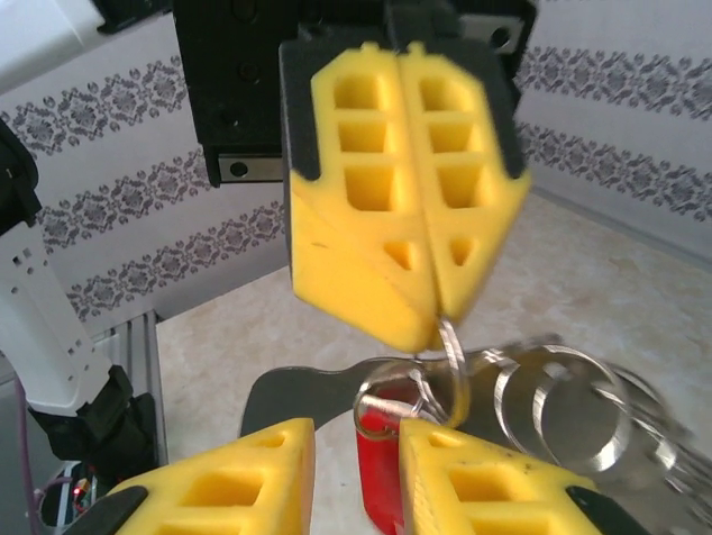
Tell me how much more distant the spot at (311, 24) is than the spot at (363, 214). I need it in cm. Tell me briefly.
by 3.0 cm
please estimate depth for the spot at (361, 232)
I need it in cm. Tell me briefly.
That's 8.3 cm.
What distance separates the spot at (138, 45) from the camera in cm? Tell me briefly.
That's 61.4 cm.
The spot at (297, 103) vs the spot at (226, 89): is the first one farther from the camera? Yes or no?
No.
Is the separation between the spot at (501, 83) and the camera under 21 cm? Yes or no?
Yes.
